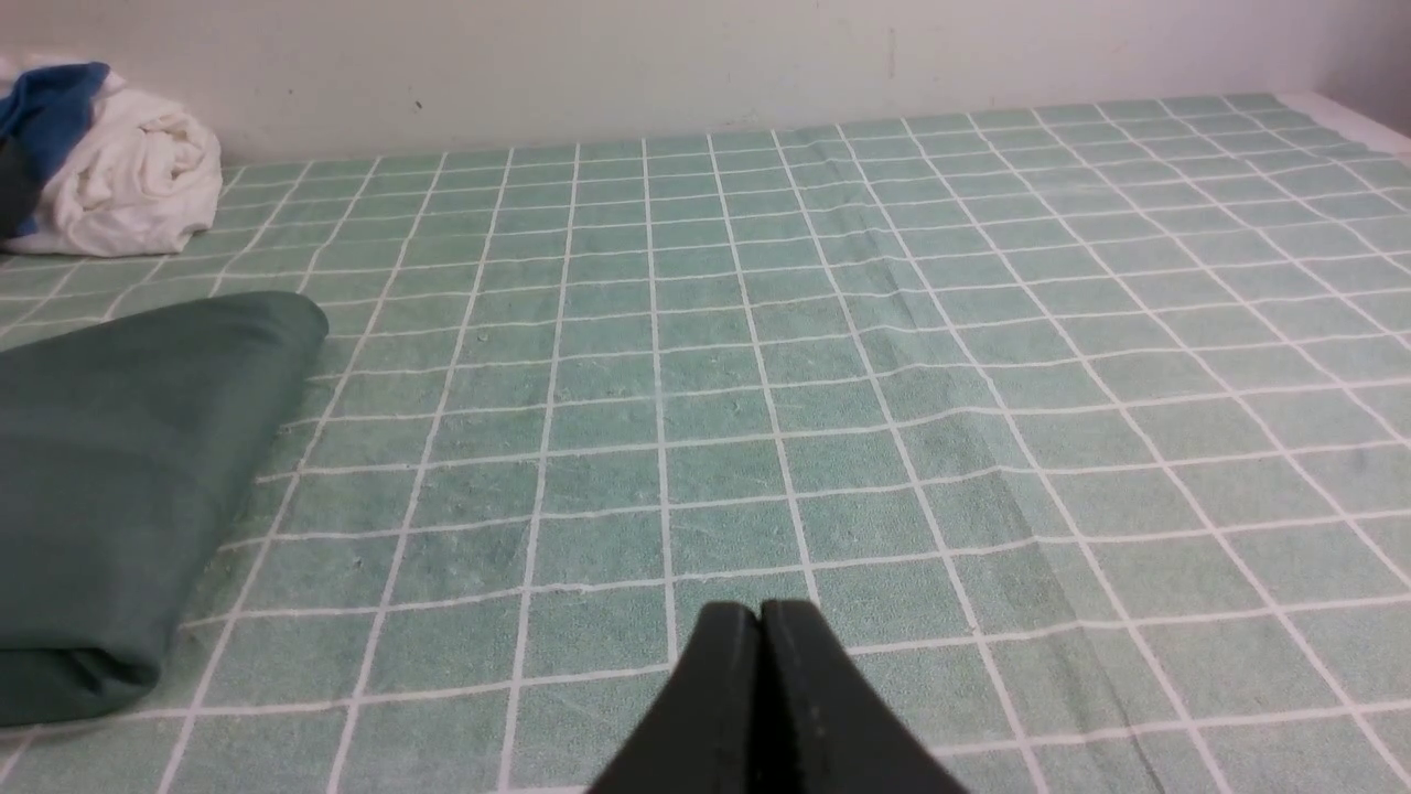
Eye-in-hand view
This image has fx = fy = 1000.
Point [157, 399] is 3.7 cm above the work surface.
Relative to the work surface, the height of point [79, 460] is 4.1 cm.
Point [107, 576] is 3.6 cm above the work surface.
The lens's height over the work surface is 23.8 cm.
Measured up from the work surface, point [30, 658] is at 2.8 cm.
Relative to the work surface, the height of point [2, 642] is 3.7 cm.
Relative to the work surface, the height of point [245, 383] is 3.3 cm.
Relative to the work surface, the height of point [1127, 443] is 0.0 cm.
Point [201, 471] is 3.2 cm above the work surface.
